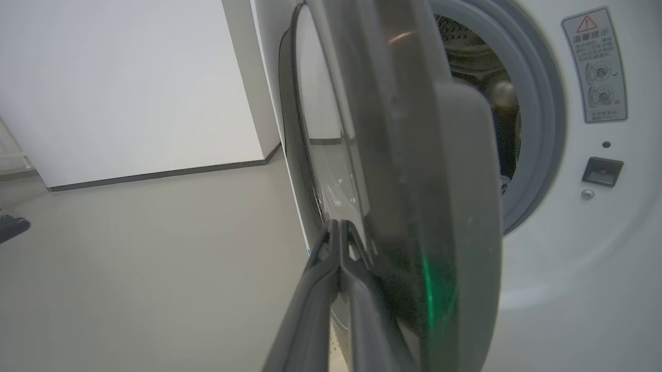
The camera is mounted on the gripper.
Depth-wise, which is further back, the spot at pixel <186, 99> or the spot at pixel <595, 27>? Use a full sentence.

Of the spot at pixel <186, 99> and the spot at pixel <595, 27>, the more remote from the camera is the spot at pixel <186, 99>.

Depth-wise, which is further back, the spot at pixel <616, 190> or the spot at pixel <578, 353>? Use a full sentence.

Of the spot at pixel <616, 190> and the spot at pixel <578, 353>, the more remote from the camera is the spot at pixel <578, 353>.

Depth-wise, which is further back, the spot at pixel <568, 292> or the spot at pixel <246, 104>? Use a full sentence.

Of the spot at pixel <568, 292> and the spot at pixel <246, 104>, the more remote from the camera is the spot at pixel <246, 104>.

